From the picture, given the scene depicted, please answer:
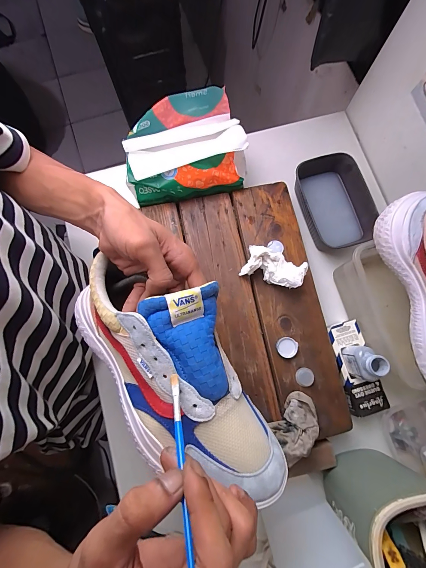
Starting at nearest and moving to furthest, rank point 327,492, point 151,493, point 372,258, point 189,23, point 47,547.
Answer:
point 151,493
point 47,547
point 327,492
point 372,258
point 189,23

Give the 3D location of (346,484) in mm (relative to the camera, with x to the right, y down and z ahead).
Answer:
(184, 275, 369)

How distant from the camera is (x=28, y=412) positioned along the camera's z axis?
0.959 feet

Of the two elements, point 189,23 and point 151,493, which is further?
point 189,23

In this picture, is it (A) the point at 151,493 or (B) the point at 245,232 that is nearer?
(A) the point at 151,493

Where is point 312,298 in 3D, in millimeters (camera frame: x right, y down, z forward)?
(162, 24, 439)

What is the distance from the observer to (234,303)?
433 millimetres

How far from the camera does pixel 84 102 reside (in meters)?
1.67

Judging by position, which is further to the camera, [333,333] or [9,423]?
[333,333]

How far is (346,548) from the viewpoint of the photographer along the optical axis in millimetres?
269

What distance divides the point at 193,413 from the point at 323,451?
0.894 ft

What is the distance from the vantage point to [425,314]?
0.34 meters

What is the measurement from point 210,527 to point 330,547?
231 mm

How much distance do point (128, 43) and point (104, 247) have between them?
114.2cm

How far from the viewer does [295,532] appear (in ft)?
1.04

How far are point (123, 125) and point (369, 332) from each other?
5.897 ft

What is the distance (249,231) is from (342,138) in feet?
0.90

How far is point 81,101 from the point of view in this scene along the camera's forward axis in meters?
1.68

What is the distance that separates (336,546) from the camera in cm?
27.6

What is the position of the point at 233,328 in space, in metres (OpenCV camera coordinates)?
(0.032, 0.071, 0.425)

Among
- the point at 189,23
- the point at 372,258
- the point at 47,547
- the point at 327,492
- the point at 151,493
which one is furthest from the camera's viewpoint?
the point at 189,23

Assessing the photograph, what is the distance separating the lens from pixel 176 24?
39.36 inches

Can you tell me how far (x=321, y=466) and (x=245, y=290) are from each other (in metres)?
0.28
